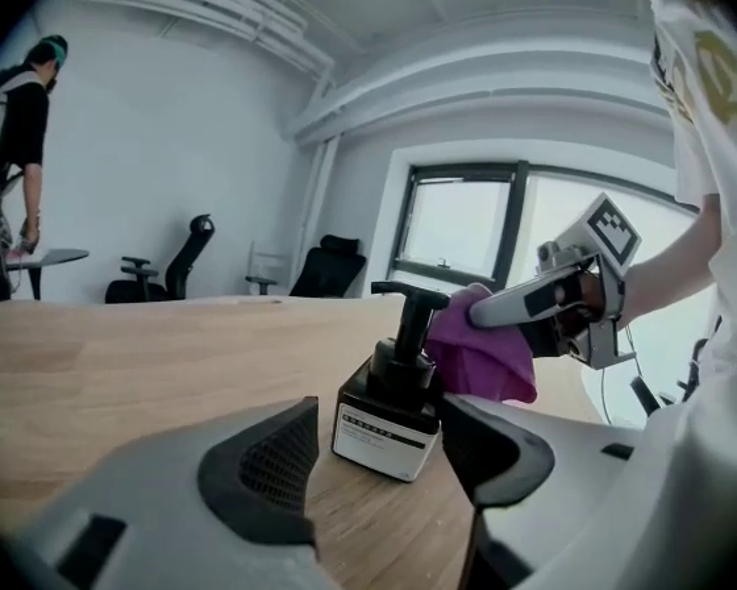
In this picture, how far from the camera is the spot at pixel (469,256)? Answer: Roughly 1.34 metres
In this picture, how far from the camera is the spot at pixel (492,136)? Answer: Roughly 0.89 metres
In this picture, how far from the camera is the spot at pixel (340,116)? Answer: Roughly 1.35 metres
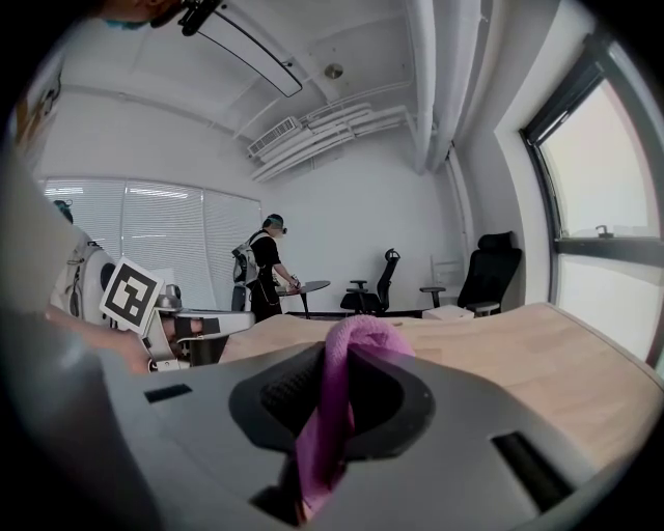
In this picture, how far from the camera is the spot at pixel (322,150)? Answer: Roughly 2.08 metres
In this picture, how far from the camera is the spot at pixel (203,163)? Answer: Roughly 1.66 metres
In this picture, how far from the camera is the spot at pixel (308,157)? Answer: Roughly 2.17 metres
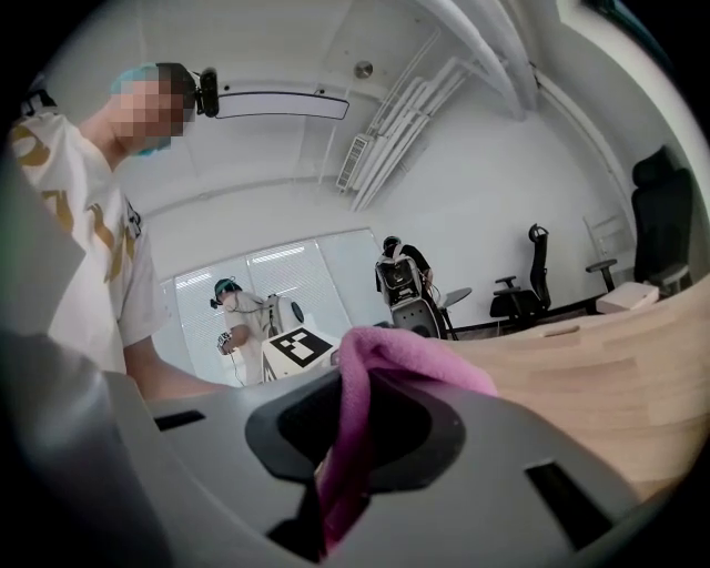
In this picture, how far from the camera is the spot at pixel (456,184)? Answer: Roughly 1.72 metres
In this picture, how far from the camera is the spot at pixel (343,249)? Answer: Roughly 2.68 metres
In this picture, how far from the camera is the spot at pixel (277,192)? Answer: Roughly 2.41 metres
